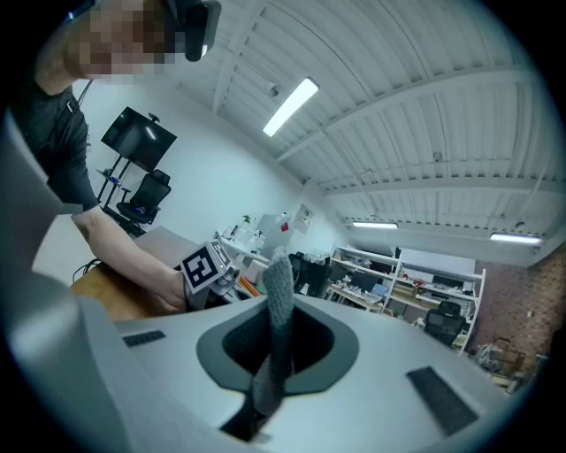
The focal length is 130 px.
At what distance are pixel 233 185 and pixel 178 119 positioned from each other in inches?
73.00

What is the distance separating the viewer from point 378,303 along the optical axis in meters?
2.062

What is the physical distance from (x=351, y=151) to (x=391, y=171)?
838mm

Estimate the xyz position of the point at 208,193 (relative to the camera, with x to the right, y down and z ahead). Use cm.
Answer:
(-138.8, -58.6, 227.6)

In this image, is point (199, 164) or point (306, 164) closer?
point (199, 164)

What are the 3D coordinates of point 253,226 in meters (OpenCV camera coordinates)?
(-0.600, 0.029, 2.704)

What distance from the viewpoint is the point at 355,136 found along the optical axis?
1.772 metres

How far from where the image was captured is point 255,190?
2.712 metres

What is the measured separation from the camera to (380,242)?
368.0cm

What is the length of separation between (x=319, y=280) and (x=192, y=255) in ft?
6.164

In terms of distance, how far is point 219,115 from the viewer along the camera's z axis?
2.249m

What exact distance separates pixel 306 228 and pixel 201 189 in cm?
249.3

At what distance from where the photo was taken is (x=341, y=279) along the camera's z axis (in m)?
2.836

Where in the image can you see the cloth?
(278, 271)

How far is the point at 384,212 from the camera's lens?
3.008m

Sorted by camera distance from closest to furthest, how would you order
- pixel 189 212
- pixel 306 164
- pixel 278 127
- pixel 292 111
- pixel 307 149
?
pixel 292 111 < pixel 278 127 < pixel 189 212 < pixel 307 149 < pixel 306 164

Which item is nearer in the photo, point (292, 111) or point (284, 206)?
point (292, 111)

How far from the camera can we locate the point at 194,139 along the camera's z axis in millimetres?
2058
